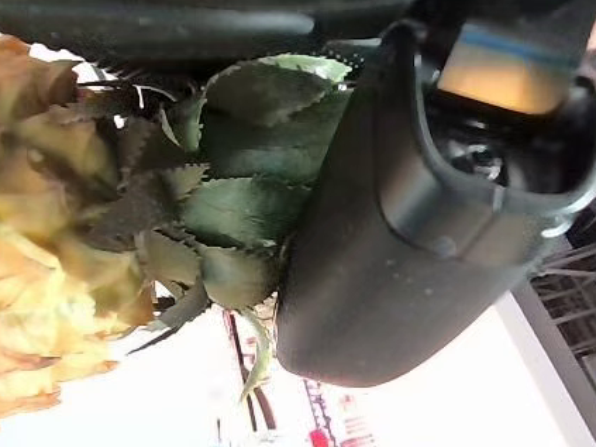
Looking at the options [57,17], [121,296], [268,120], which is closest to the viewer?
[57,17]

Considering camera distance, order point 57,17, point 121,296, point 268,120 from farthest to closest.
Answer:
1. point 121,296
2. point 268,120
3. point 57,17

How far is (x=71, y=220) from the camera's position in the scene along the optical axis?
0.313 feet

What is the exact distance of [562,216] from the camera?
5.8 centimetres

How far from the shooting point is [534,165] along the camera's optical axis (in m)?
0.059

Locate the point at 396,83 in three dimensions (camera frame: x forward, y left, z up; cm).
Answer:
(6.3, -1.4, 2.0)

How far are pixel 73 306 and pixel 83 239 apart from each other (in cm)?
1.7

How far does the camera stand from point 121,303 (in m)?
0.103

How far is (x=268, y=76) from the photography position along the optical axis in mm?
79

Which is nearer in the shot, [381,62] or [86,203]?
[381,62]

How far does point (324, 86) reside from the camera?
8.0 centimetres

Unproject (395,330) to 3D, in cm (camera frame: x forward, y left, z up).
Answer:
(7.9, -1.7, -1.9)

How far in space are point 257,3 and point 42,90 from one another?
0.209ft

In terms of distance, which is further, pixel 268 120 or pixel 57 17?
pixel 268 120

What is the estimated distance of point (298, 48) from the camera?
70mm

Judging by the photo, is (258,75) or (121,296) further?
(121,296)

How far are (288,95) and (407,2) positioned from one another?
2.7cm

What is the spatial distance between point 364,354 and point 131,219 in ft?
0.186

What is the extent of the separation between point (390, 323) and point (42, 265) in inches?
3.01

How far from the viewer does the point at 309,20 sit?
0.064m

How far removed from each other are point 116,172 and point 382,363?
0.072 meters

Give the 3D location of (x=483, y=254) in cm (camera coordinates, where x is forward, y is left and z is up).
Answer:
(6.2, -2.6, -0.4)

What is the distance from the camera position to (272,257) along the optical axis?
0.288ft
